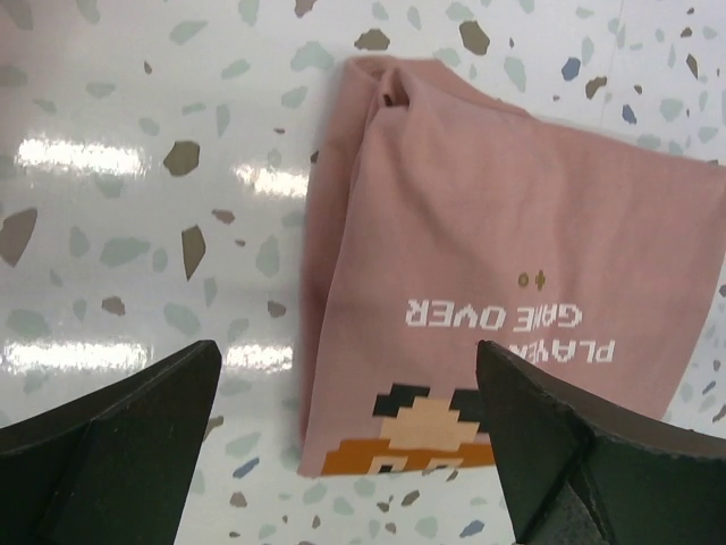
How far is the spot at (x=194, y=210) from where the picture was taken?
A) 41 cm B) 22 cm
B)

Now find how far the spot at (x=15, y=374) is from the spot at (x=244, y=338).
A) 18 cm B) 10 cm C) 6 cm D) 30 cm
B)

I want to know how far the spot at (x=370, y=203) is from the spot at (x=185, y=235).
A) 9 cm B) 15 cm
A)

